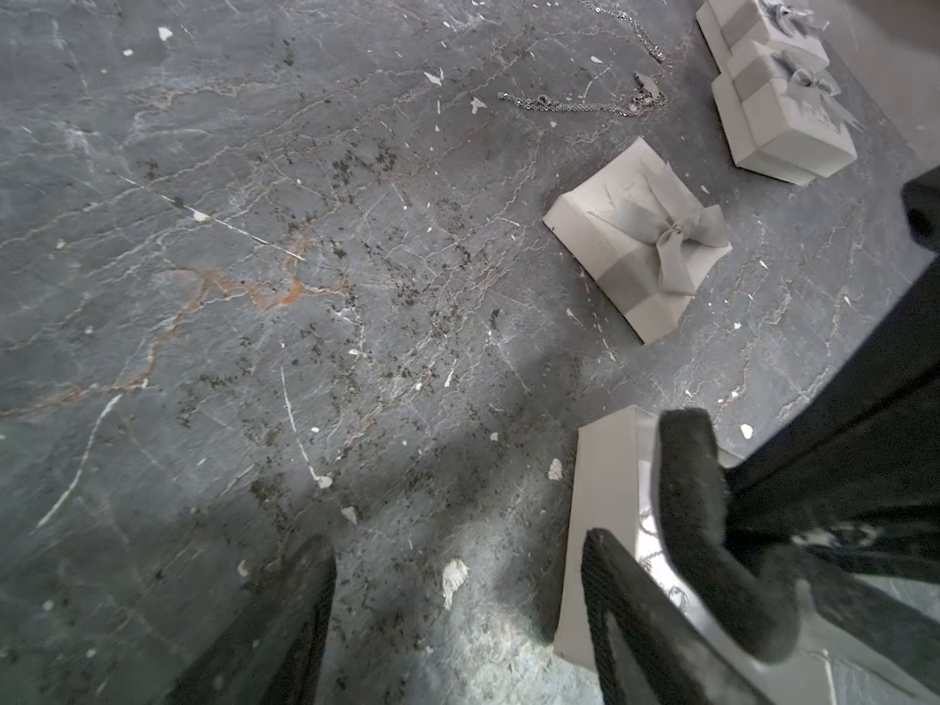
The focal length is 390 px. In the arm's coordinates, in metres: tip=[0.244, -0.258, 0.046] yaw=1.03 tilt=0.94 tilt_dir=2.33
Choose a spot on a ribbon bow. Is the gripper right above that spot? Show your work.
Ribbon bow: pixel (674, 240)
Where the gripper would land: (423, 551)
Gap right in the image ≈ 0.101 m
Gap up in the image ≈ 0.115 m
Image right, in the arm's axes = (cos(yaw), sin(yaw)) = (cos(1.03), sin(1.03)) = (0.515, 0.857)
Image up, in the arm's axes = (-sin(yaw), cos(yaw)) = (-0.857, 0.515)
Move = gap right × image right + gap up × image up = 0.101 × (0.515, 0.857) + 0.115 × (-0.857, 0.515) = (-0.047, 0.146) m
Target = tip + move = (0.244, -0.258) + (-0.047, 0.146) = (0.197, -0.112) m
Distance to move = √((-0.047)² + 0.146²) = 0.153 m
Lined up (within 0.02 m)? 0.153 ≥ 0.02, so no
